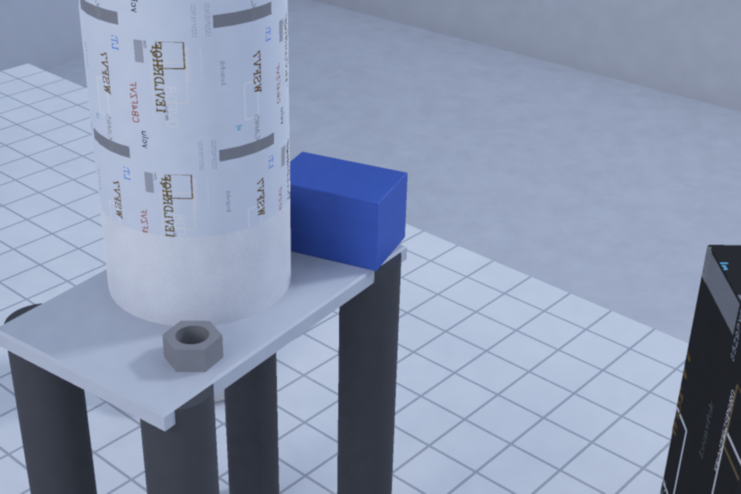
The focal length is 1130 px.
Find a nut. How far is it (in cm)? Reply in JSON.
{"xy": [193, 346], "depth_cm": 41.2}
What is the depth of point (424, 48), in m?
3.61
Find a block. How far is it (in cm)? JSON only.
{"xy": [346, 210], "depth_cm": 47.5}
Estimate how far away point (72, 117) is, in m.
1.09
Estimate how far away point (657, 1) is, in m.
3.23
